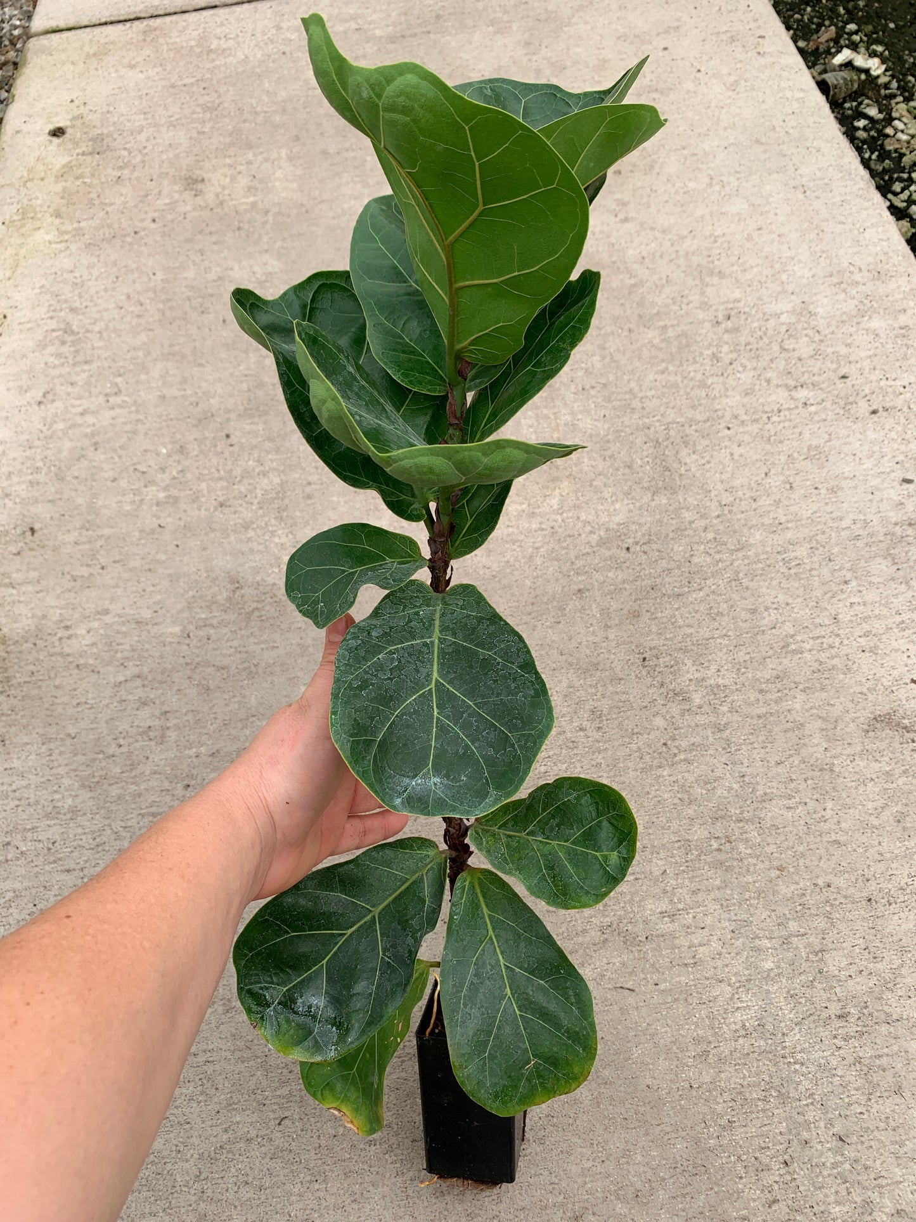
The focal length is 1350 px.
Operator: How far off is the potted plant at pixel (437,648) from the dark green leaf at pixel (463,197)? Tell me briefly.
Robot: Close to 0.228 m.
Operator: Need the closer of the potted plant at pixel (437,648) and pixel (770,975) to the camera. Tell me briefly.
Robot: It's the potted plant at pixel (437,648).
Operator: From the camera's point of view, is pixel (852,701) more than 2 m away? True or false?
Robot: False
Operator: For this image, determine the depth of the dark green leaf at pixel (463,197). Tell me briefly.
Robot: It's about 0.582 m away.
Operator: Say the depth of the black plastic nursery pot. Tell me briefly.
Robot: Close to 0.979 m.
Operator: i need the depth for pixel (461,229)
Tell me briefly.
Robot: The depth is 0.594 m.
